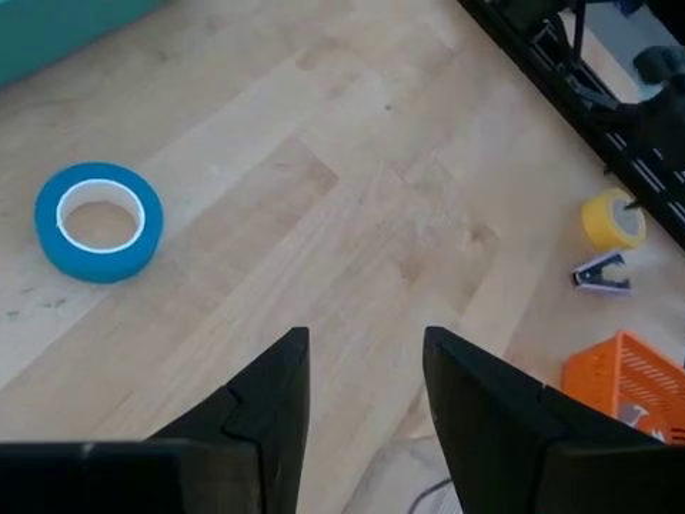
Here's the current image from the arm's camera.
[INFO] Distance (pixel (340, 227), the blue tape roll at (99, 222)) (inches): 6
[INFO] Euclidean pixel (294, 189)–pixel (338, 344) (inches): 4
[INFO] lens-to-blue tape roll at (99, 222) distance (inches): 10
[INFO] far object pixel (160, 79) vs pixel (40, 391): pixel (160, 79)
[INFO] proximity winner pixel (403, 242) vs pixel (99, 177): pixel (99, 177)
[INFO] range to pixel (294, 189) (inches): 13
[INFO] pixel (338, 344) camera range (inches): 12
